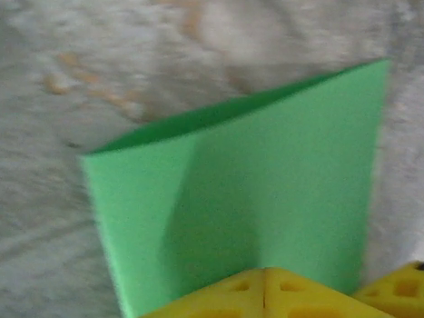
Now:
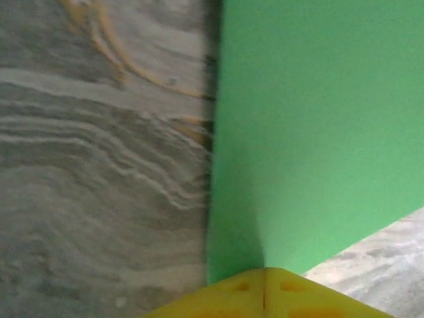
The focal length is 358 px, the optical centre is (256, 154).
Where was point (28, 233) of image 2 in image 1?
out of view
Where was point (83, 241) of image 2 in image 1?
out of view
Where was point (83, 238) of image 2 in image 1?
out of view
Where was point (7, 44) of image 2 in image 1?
out of view
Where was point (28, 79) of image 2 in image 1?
out of view
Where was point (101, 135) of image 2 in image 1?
out of view
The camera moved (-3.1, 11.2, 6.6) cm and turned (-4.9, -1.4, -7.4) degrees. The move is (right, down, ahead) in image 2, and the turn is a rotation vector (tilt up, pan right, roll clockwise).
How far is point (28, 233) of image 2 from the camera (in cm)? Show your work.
Match in image 1: out of view, so can't triangulate
Depth ≈ 5.3 cm
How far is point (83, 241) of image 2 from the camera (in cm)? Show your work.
Match in image 1: out of view, so can't triangulate
Depth ≈ 5.9 cm
